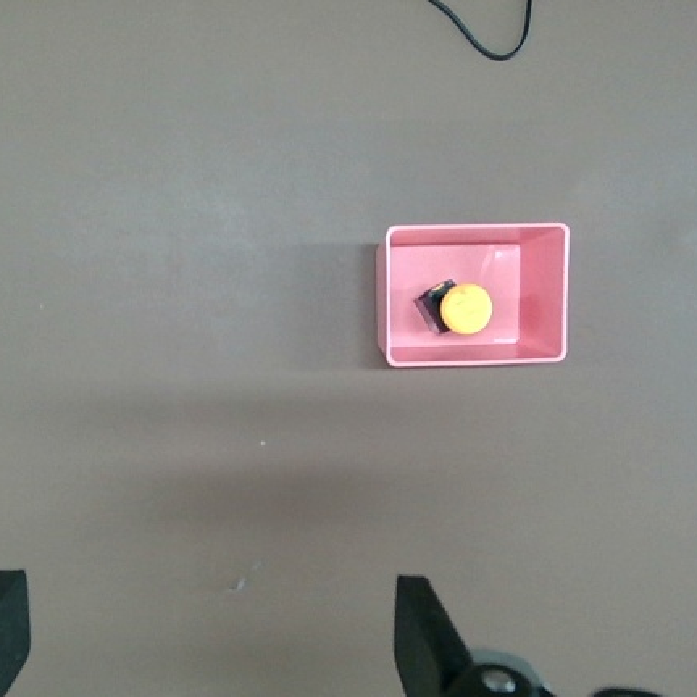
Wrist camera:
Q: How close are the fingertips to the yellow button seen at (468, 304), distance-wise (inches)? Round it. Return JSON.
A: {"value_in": 15}
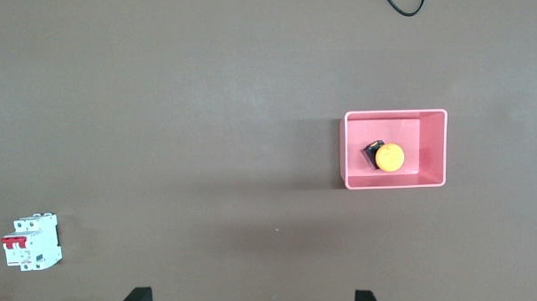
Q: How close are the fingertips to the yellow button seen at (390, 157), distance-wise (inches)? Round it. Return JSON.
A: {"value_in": 14}
